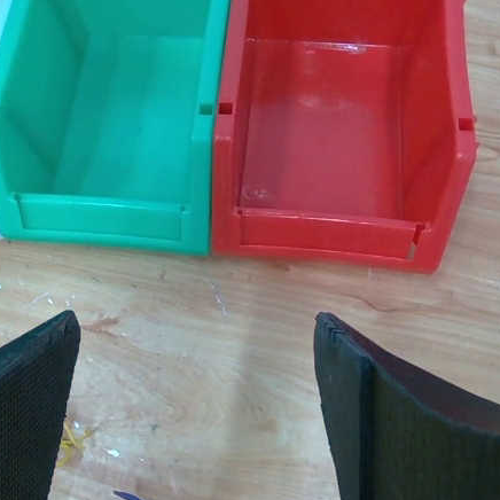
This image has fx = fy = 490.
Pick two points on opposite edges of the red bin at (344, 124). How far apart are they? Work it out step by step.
Real span ≈ 12.0 cm
Edges: (216, 120), (474, 132)
Span in the image = √((474 − 216)² + (132 − 120)²) = 258 px
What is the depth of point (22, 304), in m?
0.30
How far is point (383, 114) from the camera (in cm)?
32.1
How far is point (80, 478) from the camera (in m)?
0.27
